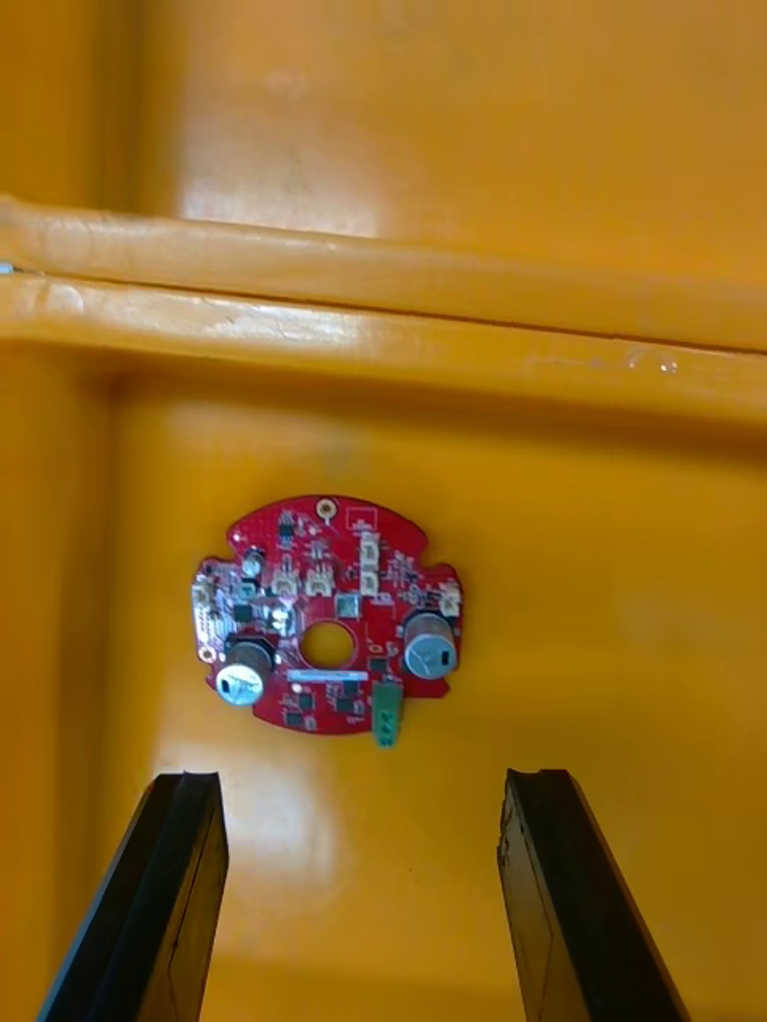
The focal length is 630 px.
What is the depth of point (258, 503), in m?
0.216
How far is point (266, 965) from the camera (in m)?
0.245
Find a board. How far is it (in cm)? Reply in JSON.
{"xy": [328, 623], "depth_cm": 21.6}
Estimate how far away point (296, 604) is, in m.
0.211
